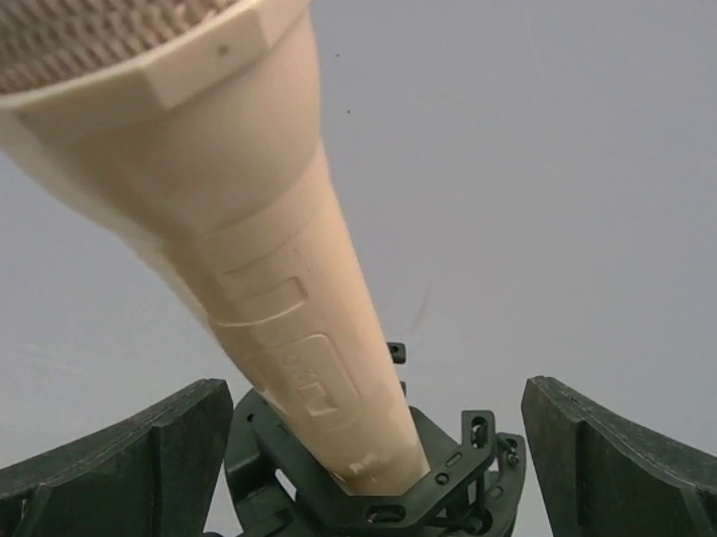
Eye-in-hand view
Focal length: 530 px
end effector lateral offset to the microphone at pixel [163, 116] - Left by 1.9 cm
